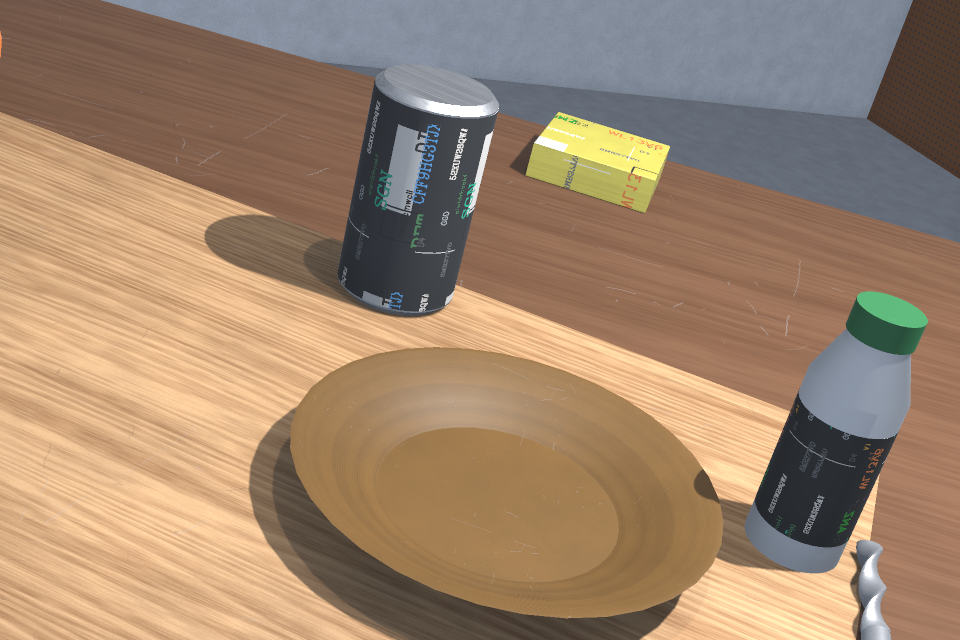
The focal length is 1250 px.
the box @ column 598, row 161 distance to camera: 89.3cm
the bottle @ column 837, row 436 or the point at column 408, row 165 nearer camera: the bottle @ column 837, row 436
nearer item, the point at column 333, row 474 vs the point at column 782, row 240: the point at column 333, row 474
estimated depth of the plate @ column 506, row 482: 55.8cm
